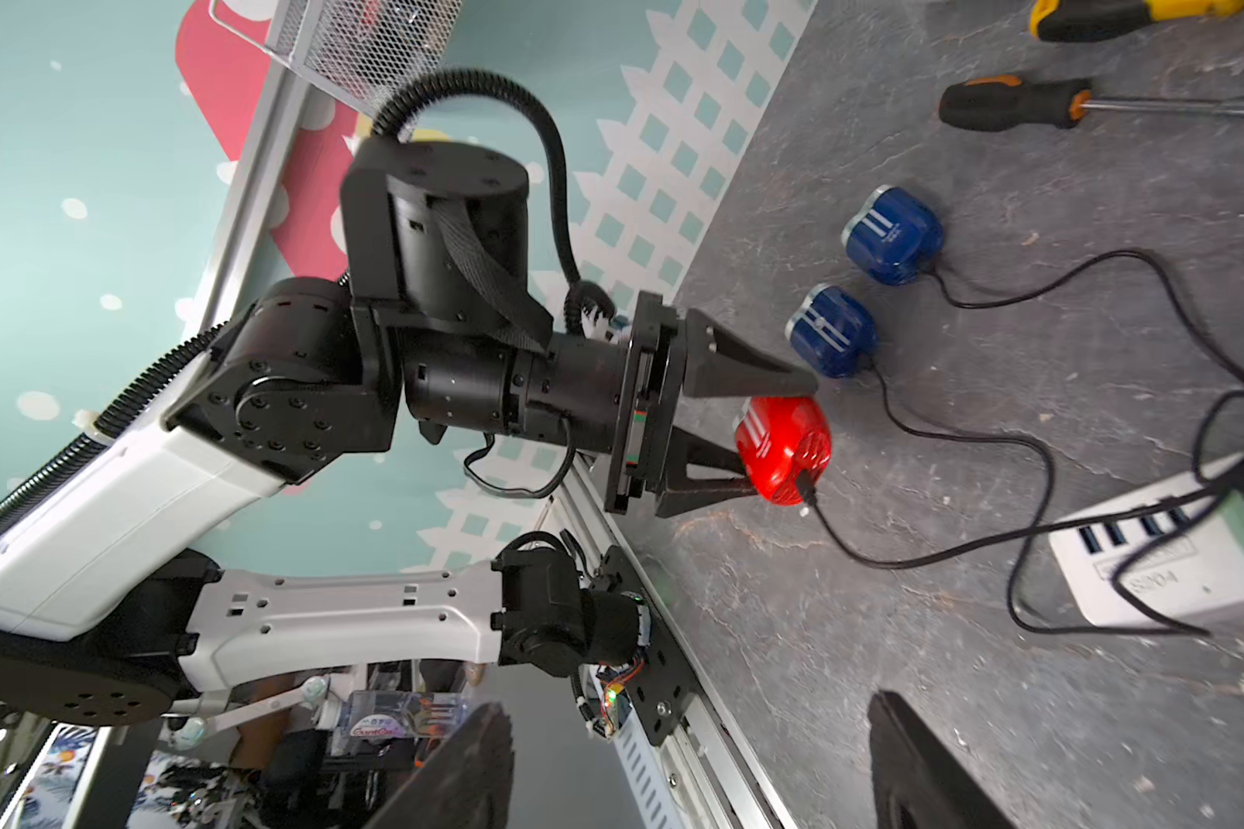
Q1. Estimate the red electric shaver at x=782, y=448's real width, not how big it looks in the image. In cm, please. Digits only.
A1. 4.9

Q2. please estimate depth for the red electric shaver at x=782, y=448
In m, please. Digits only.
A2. 0.268

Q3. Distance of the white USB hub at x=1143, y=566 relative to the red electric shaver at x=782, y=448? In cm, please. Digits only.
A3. 15.7

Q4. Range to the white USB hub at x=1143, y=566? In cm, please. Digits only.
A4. 21.7

